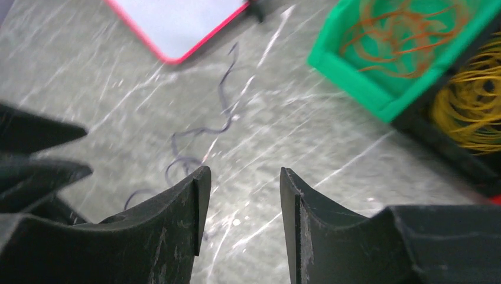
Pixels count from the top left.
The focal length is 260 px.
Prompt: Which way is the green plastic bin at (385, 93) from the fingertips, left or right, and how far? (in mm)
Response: 146 millimetres right.

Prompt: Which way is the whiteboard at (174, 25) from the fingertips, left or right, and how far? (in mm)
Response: 106 millimetres left.

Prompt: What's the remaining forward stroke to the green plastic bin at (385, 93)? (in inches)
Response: 5.3 inches in the pointing direction.

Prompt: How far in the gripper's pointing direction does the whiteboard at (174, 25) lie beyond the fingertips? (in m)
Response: 0.263 metres forward.

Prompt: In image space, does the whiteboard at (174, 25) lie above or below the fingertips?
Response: The whiteboard at (174, 25) appears above the fingertips in the 2D image.

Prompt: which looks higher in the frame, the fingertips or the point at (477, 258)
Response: The fingertips are higher in the frame.

